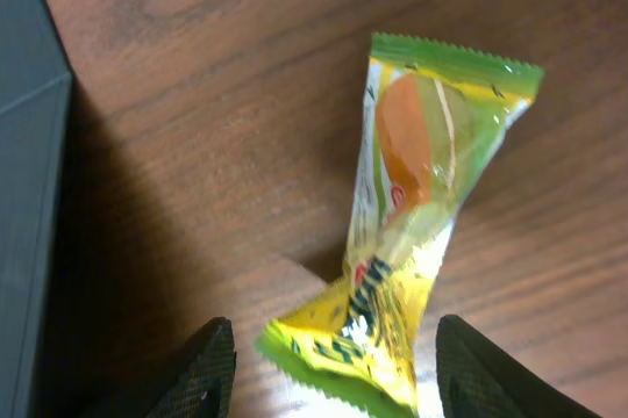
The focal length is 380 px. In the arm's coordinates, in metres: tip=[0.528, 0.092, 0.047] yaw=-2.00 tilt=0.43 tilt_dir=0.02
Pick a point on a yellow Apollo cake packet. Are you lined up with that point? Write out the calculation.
Yellow Apollo cake packet: at (448, 93)
Spot straight below the gripper: (340, 323)
Offset right in the picture: about 0.031 m
Offset up in the picture: about 0.070 m
Picture right, in the arm's axes = (cos(yaw), sin(yaw)) = (cos(-2.00), sin(-2.00)) = (-0.416, -0.909)
Picture up, in the arm's axes = (-sin(yaw), cos(yaw)) = (0.909, -0.416)
Move = offset right * picture right + offset up * picture up = 0.031 * (-0.416, -0.909) + 0.070 * (0.909, -0.416) = (0.051, -0.057) m
Target = tip + move = (0.528, 0.092) + (0.051, -0.057) = (0.579, 0.035) m
Length of the move = sqrt(0.051^2 + (-0.057)^2) = 0.076 m
Lined up (within 0.02 m)? 0.076 >= 0.02, so no
